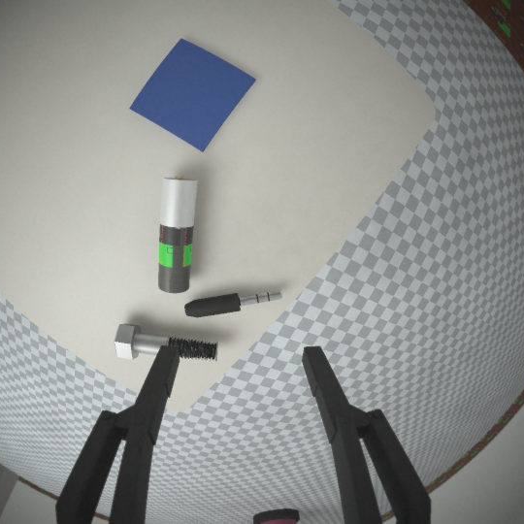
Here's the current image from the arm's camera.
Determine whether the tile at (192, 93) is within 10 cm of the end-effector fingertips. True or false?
False

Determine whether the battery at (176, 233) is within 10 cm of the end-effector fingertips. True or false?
True

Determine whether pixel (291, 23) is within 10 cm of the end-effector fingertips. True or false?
False

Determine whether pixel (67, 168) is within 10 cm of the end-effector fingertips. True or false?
False

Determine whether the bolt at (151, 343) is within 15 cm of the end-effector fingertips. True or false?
True

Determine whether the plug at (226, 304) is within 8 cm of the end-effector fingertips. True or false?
True

